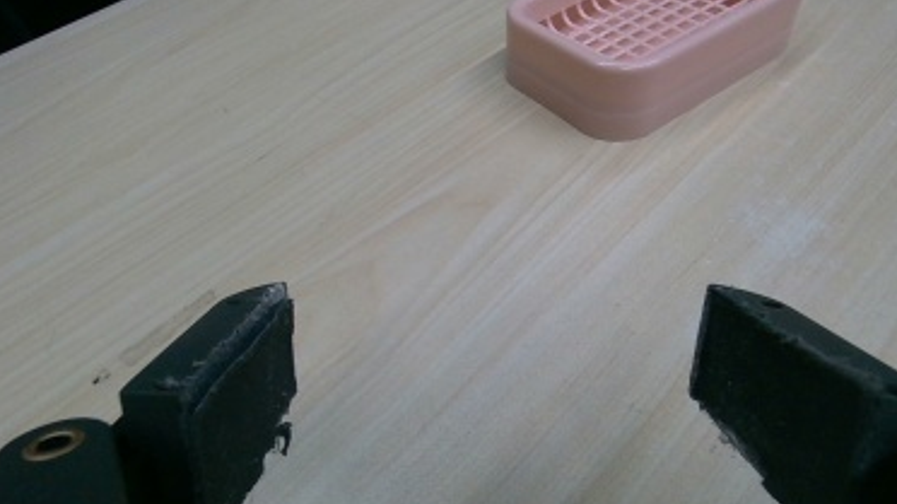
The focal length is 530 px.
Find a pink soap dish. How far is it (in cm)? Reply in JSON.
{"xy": [676, 49], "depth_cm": 20.5}
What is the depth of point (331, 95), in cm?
27.5
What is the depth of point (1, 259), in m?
0.233
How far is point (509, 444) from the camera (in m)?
0.158
